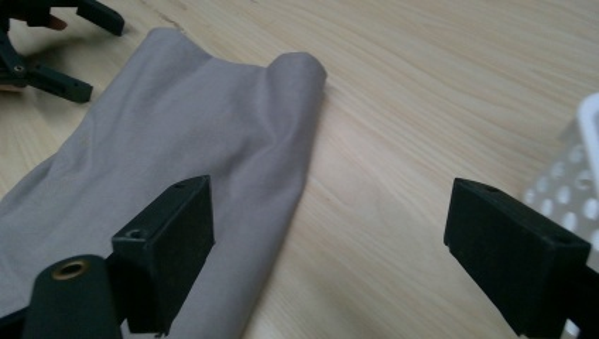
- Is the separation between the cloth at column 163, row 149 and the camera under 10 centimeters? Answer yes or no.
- No
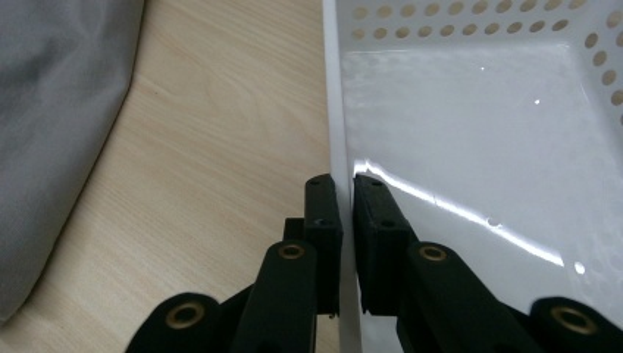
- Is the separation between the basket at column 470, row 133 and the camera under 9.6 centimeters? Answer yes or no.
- No
